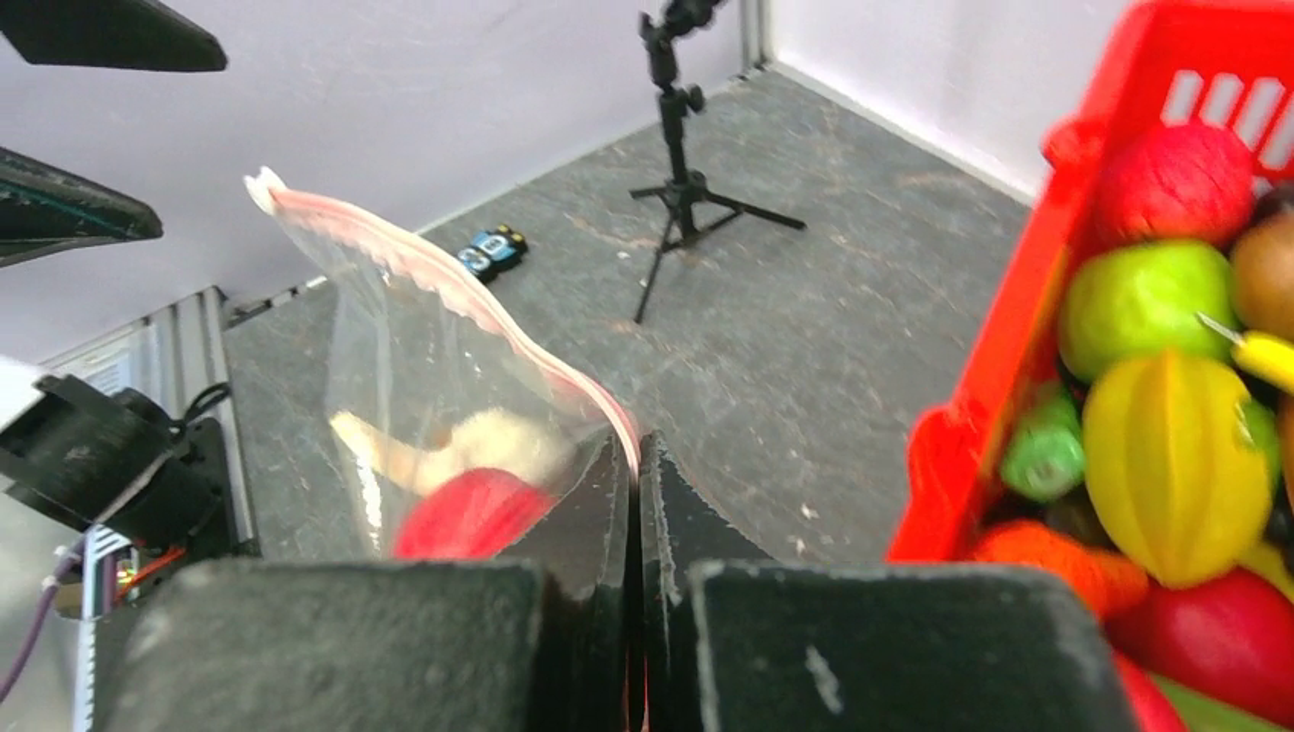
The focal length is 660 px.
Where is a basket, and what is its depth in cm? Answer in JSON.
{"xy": [1197, 64], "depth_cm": 32.6}
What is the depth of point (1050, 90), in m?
0.56
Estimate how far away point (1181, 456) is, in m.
0.26
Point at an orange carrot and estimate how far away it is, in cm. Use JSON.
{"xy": [1107, 580], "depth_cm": 21.1}
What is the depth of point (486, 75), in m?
0.73
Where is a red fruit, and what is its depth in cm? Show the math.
Location: (1174, 186)
Endpoints: (1173, 236), (1175, 126)
Apparent size = sqrt((1175 - 1173)^2 + (236 - 126)^2) = 110 px
Actual size ≈ 5.6 cm
Depth = focal length * actual size / apparent size = 660 * 5.6 / 110 = 33.6 cm
